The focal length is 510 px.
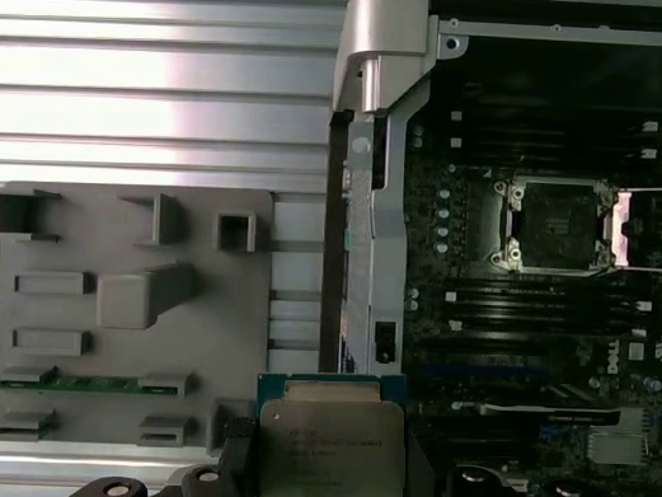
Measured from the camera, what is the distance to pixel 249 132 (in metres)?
0.405

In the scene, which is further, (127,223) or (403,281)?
(127,223)

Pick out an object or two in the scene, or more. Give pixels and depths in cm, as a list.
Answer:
- cpu (322, 444): 14.8 cm

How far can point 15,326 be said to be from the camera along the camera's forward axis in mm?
386

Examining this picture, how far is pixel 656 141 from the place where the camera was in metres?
0.392

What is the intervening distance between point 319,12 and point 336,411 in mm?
354

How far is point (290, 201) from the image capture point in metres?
0.410

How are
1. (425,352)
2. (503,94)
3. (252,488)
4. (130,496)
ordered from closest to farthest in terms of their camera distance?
(130,496) → (252,488) → (503,94) → (425,352)

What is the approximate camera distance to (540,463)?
1.322 feet

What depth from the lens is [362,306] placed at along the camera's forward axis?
0.875 feet

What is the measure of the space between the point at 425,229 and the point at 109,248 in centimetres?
24.9

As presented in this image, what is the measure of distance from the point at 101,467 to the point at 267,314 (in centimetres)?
18.5

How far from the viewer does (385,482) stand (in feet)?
0.488

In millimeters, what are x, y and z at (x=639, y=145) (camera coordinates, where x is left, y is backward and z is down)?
(-235, -394, -79)

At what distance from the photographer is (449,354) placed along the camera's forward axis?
0.396 m

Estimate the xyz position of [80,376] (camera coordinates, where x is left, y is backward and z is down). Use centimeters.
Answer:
(19.9, -39.0, 10.2)

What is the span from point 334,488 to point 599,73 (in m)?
0.284

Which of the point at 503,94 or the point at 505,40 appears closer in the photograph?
the point at 505,40
